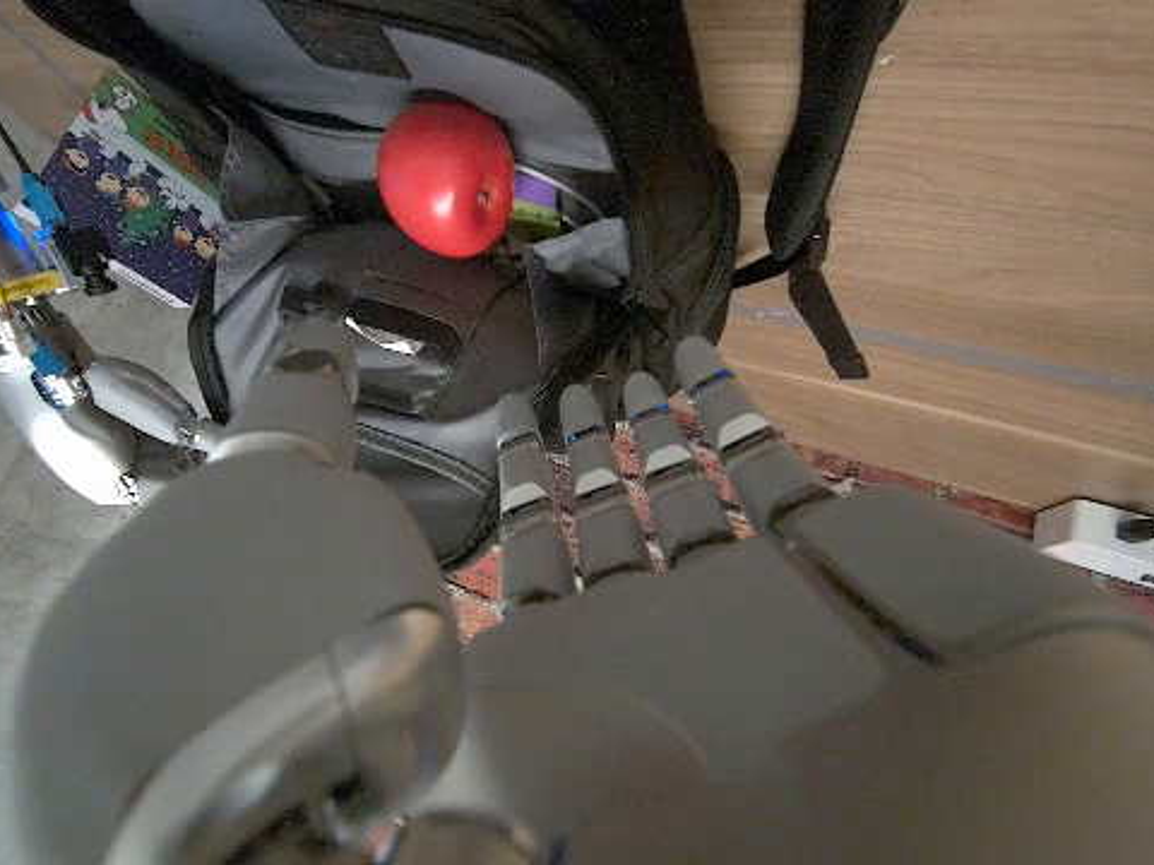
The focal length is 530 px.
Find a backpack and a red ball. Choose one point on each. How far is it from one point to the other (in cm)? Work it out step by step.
Backpack: at (289, 75), depth ~ 31.6 cm
Red ball: at (443, 159), depth ~ 28.8 cm
Offset across the image ~ 11.3 cm
Depth offset = 31.6 - 28.8 = 2.8 cm
Straight-line distance = sqrt(offset across the image**2 + depth offset**2) = sqrt(11.3**2 + 2.8**2) = 11.6 cm
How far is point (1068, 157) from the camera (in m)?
0.266
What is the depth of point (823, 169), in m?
0.275
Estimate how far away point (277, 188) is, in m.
0.382
